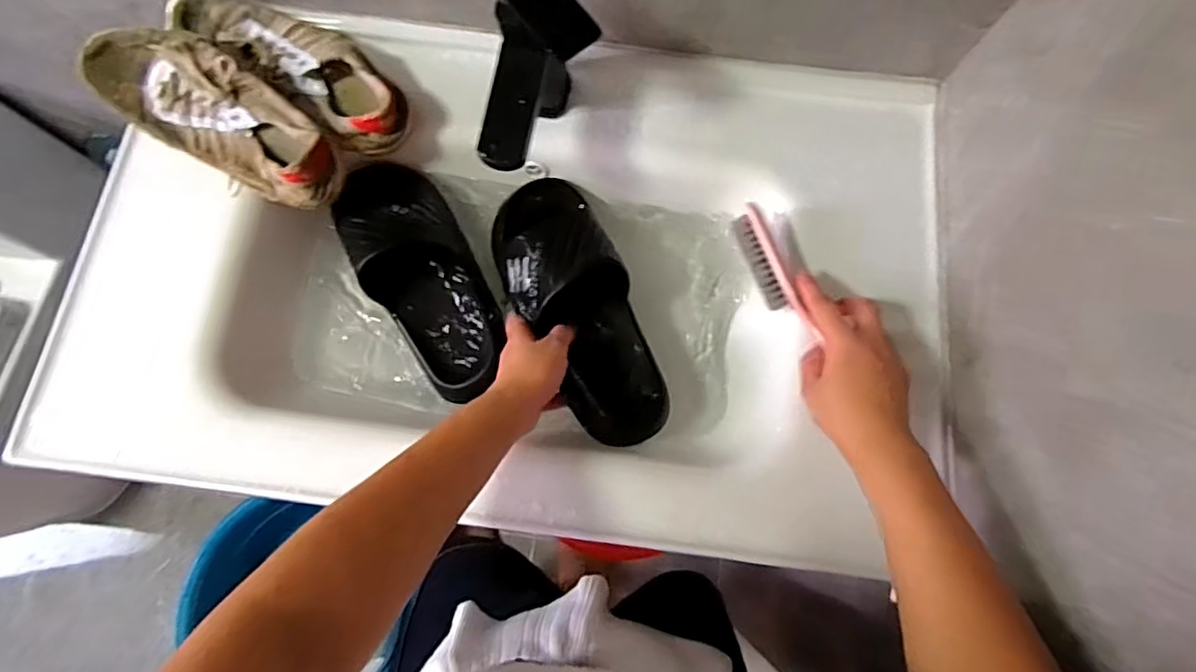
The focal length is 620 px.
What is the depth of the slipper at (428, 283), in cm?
60.5
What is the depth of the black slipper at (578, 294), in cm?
58.9
